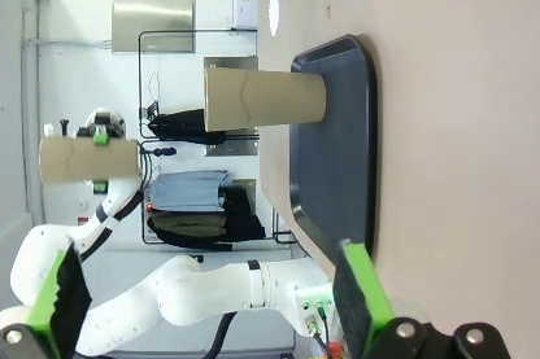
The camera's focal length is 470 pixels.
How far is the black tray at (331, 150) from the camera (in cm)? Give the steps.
True size ≈ 26.2 cm
Opposite edges: (333, 42), (333, 261)
Apparent size = 261 − 42 = 219 px
Depth = focal length × true size ÷ apparent size = 470 × 26.2 ÷ 219 = 56.2 cm
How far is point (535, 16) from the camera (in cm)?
20.3
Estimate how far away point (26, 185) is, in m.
4.127
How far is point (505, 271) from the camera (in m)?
0.230
